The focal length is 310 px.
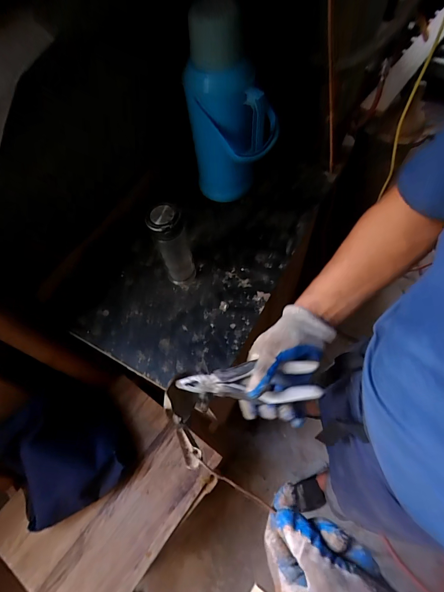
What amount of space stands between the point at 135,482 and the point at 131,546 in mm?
137

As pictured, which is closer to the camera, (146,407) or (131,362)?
(131,362)

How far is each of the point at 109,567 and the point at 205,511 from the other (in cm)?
48.3

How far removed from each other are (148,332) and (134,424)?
34.1 centimetres

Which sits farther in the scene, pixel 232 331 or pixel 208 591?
pixel 208 591

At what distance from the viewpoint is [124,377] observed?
0.899 m

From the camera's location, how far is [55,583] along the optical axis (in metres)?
0.718

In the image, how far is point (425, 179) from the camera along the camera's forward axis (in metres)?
0.334

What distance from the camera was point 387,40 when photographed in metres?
0.614

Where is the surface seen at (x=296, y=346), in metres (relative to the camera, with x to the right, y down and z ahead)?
(0.096, 0.066, 0.397)

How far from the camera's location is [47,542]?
0.756 m

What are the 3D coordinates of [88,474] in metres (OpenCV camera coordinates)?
(-0.311, 0.417, 0.723)

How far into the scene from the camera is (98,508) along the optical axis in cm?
78.4

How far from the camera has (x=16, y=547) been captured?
0.755 m

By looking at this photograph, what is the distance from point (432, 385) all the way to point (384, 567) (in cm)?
120.4

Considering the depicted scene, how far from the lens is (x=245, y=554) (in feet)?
3.505

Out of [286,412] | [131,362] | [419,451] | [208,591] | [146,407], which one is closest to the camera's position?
[419,451]

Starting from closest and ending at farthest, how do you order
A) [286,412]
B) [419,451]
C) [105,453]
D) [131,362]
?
[419,451] < [286,412] < [131,362] < [105,453]

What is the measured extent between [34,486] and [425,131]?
142.0cm

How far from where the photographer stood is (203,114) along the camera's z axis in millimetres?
624

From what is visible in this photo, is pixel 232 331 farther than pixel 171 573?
No

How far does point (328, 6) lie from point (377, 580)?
1001 millimetres

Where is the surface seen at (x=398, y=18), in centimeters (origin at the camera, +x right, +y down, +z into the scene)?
(31.9, -50.1, 57.7)
